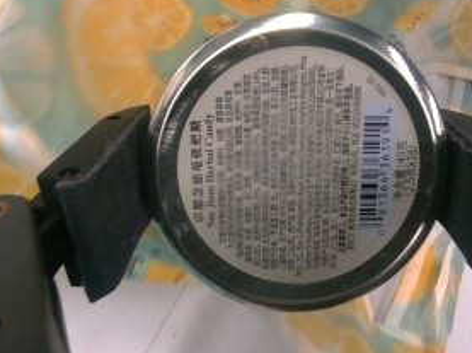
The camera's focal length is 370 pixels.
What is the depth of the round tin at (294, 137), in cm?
7.7
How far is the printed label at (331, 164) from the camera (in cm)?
7.4
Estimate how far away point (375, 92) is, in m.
0.073
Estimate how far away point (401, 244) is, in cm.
7.8
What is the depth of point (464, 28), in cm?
24.4
